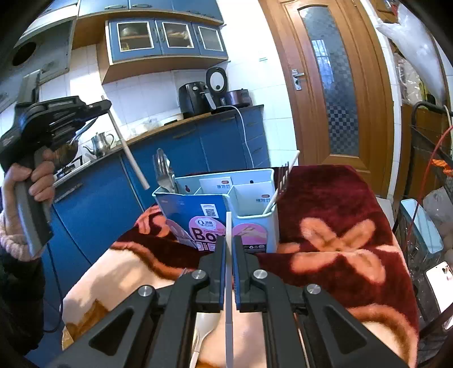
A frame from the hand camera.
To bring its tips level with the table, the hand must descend 11 cm.
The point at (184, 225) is 6 cm above the table.
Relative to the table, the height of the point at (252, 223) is 6 cm.
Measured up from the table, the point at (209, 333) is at 0 cm.
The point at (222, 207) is 9 cm above the table.
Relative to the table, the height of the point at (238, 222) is 6 cm.
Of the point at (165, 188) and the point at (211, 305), the point at (165, 188) is lower.
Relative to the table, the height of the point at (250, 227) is 5 cm.
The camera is 20 cm above the table.
